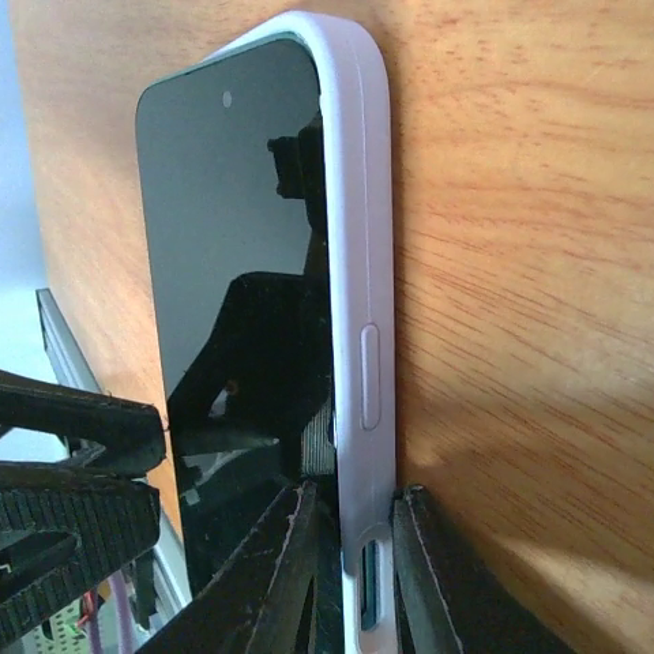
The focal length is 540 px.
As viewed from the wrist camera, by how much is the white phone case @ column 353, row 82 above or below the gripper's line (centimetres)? Approximately 7.0 cm up.
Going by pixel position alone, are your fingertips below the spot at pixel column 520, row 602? No.
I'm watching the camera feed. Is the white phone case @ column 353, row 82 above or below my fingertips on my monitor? In the picture, the white phone case @ column 353, row 82 is above the fingertips.
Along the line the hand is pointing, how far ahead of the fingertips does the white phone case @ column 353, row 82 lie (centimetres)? 1.3 cm forward.
